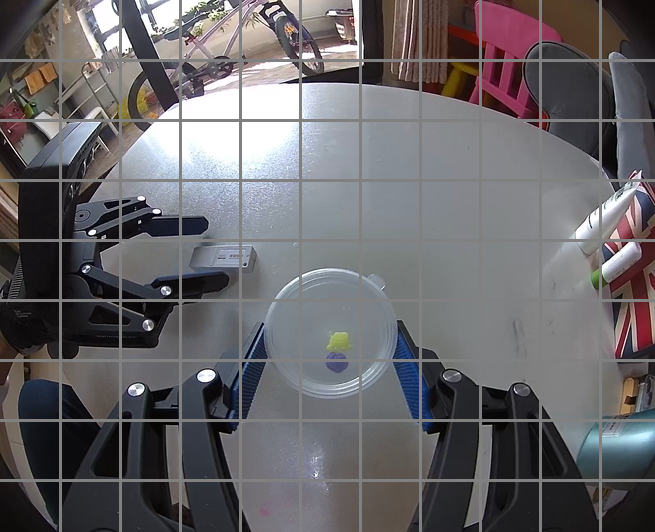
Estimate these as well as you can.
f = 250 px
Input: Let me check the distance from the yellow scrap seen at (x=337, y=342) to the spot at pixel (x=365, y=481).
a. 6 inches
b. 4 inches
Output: b. 4 inches
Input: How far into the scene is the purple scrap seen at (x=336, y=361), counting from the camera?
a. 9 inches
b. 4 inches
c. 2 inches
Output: b. 4 inches
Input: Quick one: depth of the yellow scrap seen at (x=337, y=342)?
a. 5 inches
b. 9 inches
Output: a. 5 inches
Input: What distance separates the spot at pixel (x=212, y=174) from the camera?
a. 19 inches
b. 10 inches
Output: b. 10 inches
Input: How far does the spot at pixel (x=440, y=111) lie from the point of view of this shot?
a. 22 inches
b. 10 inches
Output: b. 10 inches
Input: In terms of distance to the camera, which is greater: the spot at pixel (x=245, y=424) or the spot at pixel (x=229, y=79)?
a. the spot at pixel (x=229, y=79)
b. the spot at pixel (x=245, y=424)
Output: a. the spot at pixel (x=229, y=79)
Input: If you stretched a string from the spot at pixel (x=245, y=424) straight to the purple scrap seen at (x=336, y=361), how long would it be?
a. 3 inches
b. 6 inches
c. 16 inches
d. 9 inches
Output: a. 3 inches
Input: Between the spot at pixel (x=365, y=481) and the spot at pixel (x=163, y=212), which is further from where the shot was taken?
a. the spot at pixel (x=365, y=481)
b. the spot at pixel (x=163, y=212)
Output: b. the spot at pixel (x=163, y=212)
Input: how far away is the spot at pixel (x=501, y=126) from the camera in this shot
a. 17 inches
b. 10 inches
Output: b. 10 inches
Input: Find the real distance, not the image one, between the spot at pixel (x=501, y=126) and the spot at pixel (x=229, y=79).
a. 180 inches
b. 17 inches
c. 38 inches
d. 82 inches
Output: d. 82 inches
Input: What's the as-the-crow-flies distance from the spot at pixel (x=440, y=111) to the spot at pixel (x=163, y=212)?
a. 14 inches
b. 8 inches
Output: a. 14 inches
